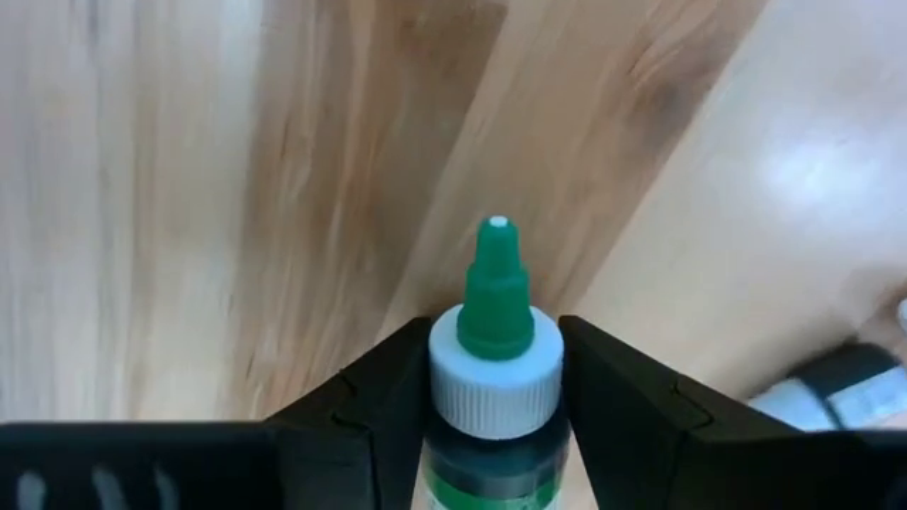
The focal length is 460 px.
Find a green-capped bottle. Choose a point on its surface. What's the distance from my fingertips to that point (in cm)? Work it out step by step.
Where the fingertips would meet: at (498, 339), depth ≈ 11.0 cm
Green-capped bottle: at (493, 347), depth ≈ 8.6 cm
Ahead = object depth - fingertip depth = 8.6 - 11.0 = -2.4 cm
Right of the fingertips ≈ -0.3 cm
Down from the fingertips ≈ -0.3 cm
Total distance = √(ahead² + right² + down²) = √((-2.4)² + (-0.3)² + (-0.3)²) = 2.4 cm
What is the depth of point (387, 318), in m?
0.11
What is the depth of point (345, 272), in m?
0.10
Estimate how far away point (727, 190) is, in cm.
10.3
